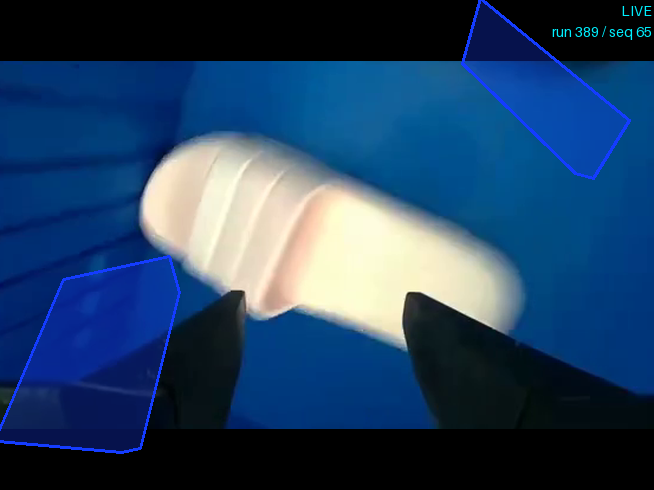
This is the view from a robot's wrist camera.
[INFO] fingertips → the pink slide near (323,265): 5 in.
